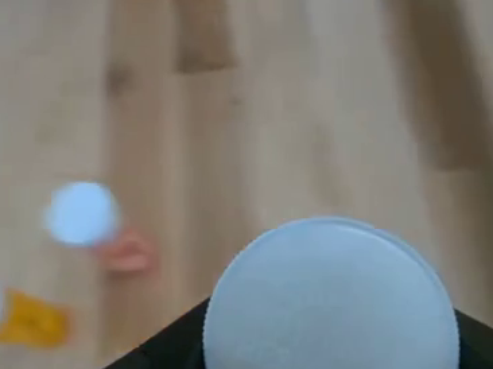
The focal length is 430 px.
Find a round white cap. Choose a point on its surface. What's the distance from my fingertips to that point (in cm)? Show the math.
Where the fingertips would meet: pixel (313, 310), depth ≈ 10.9 cm
Round white cap: pixel (82, 214), depth ≈ 17.0 cm
Ahead = object depth - fingertip depth = 17.0 - 10.9 = 6.1 cm
Right of the fingertips ≈ -8.5 cm
Down from the fingertips ≈ -2.7 cm
Total distance = √(ahead² + right² + down²) = √(6.1² + (-8.5)² + (-2.7)²) = 10.8 cm
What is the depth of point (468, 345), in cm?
7.4
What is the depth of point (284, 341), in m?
0.07
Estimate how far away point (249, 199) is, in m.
0.23
